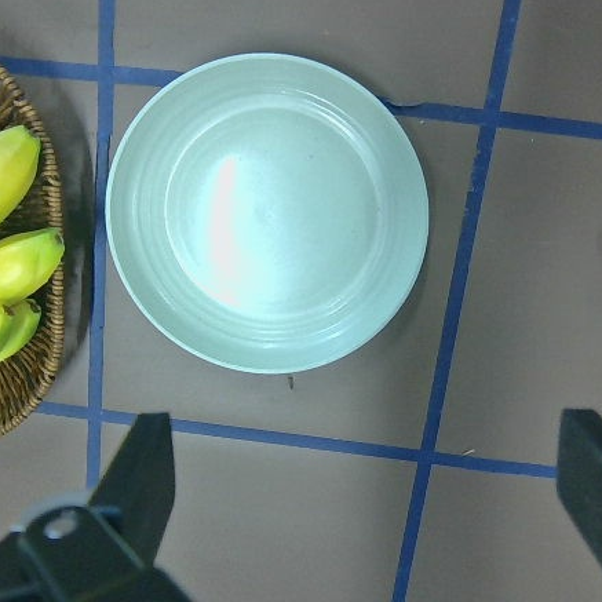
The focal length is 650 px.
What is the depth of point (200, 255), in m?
0.419
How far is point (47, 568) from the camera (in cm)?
8.9
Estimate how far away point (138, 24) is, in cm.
39.0
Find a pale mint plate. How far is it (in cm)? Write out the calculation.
Location: (269, 210)
Endpoints: (106, 213), (427, 213)
Size in the image = 427 - 106 = 321 px
Physical size ≈ 19.6 cm
Depth = focal length * physical size / size in the image = 650 * 19.6 / 321 = 39.7 cm
